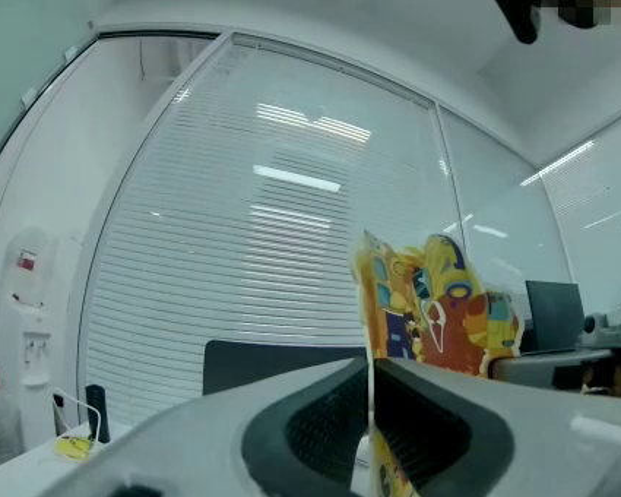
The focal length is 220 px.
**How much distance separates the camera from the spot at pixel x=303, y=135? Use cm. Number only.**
78.6

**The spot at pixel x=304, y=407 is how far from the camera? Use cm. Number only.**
6.4

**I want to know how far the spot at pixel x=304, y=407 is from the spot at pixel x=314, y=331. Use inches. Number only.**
20.8

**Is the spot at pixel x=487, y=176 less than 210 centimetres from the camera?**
Yes.

